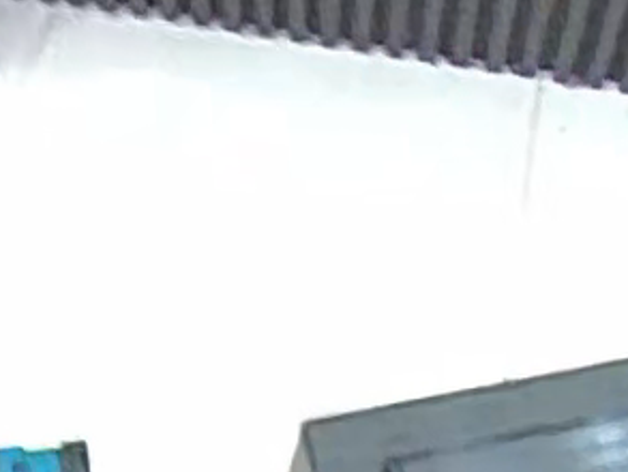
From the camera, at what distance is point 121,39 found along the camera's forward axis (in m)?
1.60

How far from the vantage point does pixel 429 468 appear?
74.9 cm

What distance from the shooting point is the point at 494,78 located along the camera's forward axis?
153.6 cm

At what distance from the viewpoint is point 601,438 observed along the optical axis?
757 mm

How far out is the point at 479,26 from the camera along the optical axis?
4.652ft

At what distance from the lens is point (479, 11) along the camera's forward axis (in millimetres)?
1391

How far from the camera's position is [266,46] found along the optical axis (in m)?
1.58

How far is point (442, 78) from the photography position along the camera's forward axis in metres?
1.56
